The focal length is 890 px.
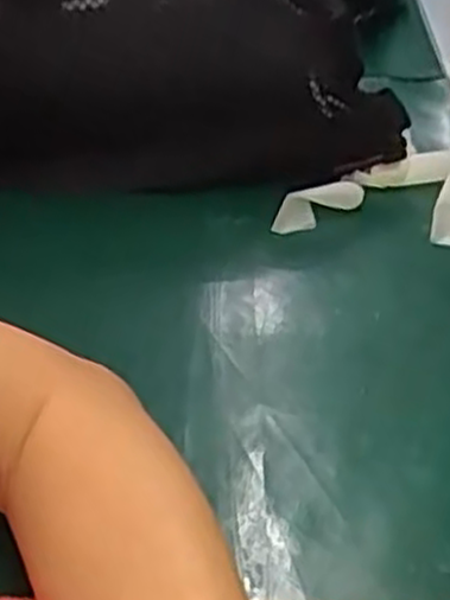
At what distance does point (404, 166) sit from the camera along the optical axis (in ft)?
1.652

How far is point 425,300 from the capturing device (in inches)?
17.16

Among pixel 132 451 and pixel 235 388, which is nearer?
pixel 132 451

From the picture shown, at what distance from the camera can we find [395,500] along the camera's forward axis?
34.4 cm

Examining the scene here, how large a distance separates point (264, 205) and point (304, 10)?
0.121 m

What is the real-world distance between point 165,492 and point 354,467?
10.7 centimetres

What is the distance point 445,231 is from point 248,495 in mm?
199

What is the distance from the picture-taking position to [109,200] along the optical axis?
0.487 metres

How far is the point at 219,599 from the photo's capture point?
250 millimetres

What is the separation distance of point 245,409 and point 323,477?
0.160 feet

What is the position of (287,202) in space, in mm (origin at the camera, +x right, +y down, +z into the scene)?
(32, -51, 477)

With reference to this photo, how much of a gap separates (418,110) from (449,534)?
1.012 feet

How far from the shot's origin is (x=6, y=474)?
11.23 inches

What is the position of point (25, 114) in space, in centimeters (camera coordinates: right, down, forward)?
(-11.3, -10.5, 50.2)

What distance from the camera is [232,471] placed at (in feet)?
1.172

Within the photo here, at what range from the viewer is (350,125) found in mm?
501

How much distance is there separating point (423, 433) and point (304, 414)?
0.048 meters

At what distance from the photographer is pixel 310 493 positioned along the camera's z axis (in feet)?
1.133

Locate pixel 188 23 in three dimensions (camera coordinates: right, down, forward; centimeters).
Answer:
(-2.1, -15.3, 50.5)
